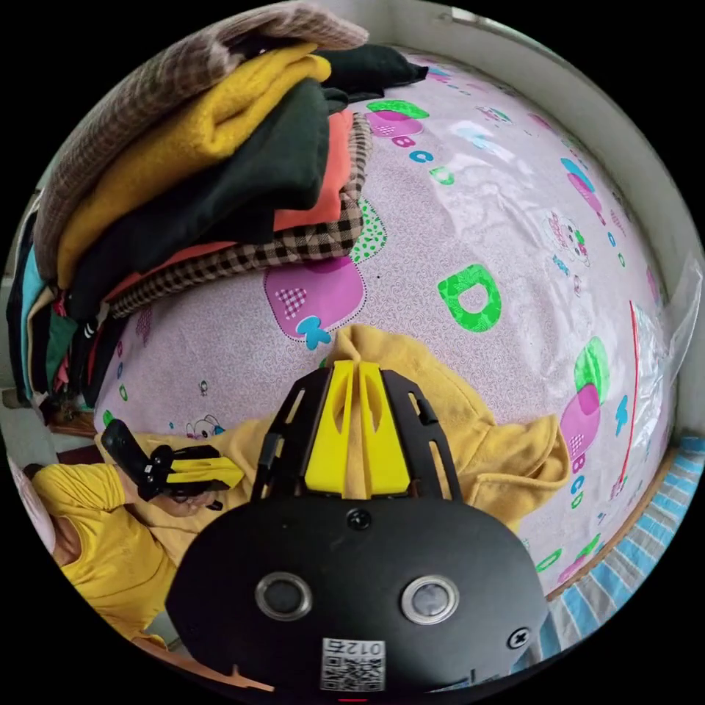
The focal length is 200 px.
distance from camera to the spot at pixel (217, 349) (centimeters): 28.3
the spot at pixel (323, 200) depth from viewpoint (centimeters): 16.1
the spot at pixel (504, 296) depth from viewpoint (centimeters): 23.9
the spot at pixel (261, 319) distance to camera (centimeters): 27.5
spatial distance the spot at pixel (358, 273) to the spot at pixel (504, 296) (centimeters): 21.2
